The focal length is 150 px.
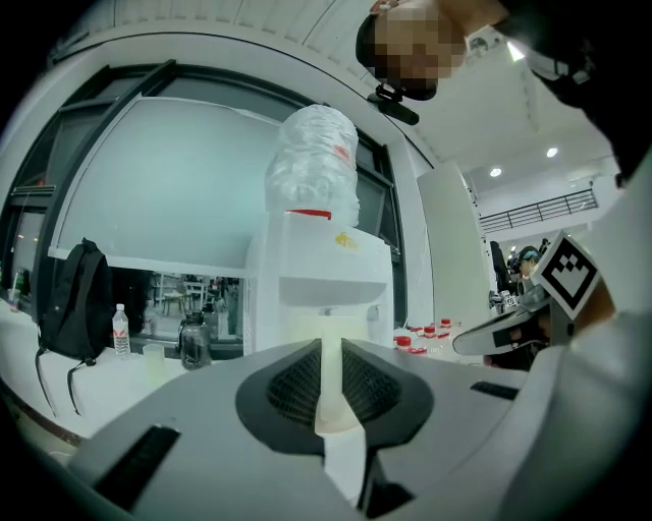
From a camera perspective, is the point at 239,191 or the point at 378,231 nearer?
the point at 239,191

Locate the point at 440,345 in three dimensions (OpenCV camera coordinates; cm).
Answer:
(61.8, 46.2, 67.3)

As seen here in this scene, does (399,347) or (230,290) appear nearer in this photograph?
(399,347)

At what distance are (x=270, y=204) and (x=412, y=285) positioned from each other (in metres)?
1.34

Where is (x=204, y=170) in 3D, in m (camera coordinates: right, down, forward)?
(-0.723, -0.535, 0.677)

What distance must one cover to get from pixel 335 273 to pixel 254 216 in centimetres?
78.2

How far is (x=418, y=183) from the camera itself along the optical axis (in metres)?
1.32

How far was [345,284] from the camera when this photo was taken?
26.7 cm

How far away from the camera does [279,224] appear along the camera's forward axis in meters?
0.21

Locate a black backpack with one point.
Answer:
(75, 294)

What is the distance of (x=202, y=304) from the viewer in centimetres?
69.9

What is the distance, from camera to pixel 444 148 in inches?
69.90

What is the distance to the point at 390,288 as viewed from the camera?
1.122 feet

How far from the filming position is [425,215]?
4.103ft

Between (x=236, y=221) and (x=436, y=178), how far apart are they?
5.454 ft

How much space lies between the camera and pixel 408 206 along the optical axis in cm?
140.1

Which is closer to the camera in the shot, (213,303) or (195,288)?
(195,288)

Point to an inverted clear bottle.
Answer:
(314,164)

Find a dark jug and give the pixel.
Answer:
(194,342)

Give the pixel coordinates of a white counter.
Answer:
(61, 383)

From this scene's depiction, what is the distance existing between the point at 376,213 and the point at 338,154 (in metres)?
1.33

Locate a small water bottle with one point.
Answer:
(120, 331)
